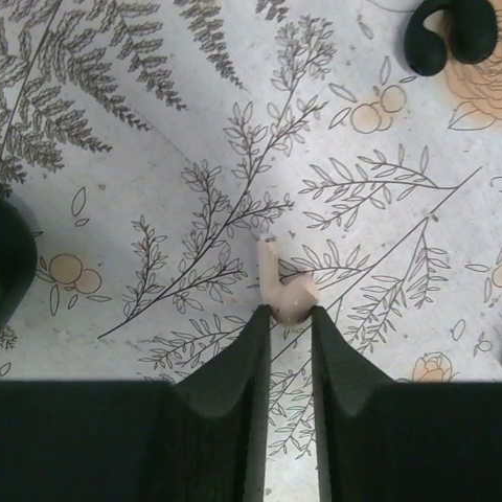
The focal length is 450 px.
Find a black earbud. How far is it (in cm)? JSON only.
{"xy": [475, 26], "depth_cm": 12.7}
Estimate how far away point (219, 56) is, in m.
0.130
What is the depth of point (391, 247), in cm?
15.4
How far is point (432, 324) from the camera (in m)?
0.165
